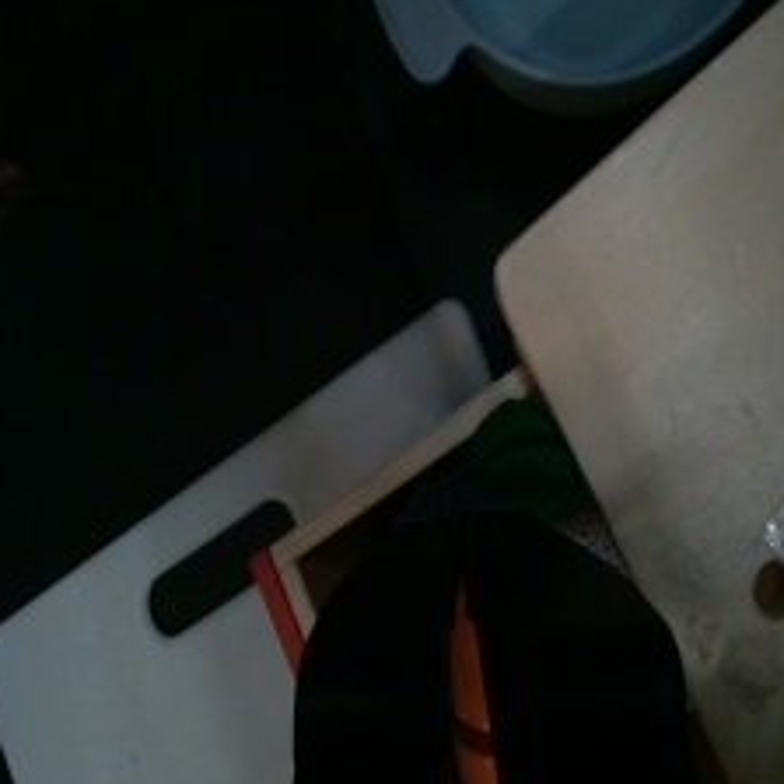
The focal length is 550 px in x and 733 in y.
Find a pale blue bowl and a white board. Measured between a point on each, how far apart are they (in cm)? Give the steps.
Pale blue bowl: at (558, 29), depth ≈ 21.7 cm
White board: at (190, 705), depth ≈ 25.1 cm
Difference in the image plane ≈ 26.7 cm
Depth difference = 25.1 − 21.7 = 3.4 cm
Total distance = √(difference in the image plane² + depth difference²) = √(26.7² + 3.4²) = 26.9 cm
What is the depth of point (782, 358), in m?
0.109
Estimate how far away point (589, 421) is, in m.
0.116
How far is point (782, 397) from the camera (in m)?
0.109
